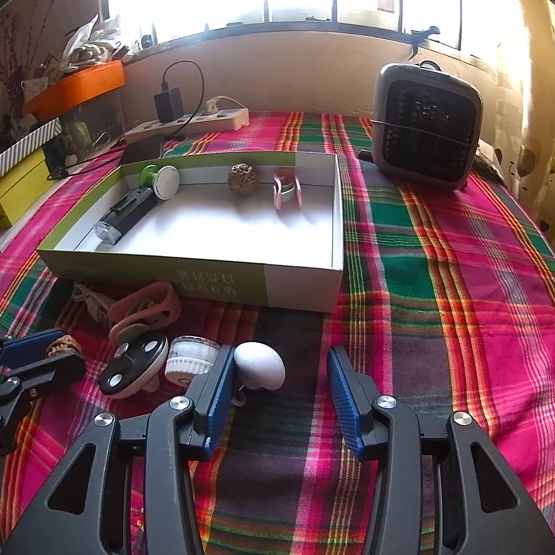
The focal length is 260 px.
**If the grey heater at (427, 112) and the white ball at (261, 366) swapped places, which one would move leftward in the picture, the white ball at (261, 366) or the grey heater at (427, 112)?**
the grey heater

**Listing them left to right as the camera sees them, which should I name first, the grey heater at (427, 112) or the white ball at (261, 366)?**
the white ball

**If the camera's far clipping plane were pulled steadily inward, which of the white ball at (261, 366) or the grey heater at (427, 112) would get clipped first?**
the grey heater

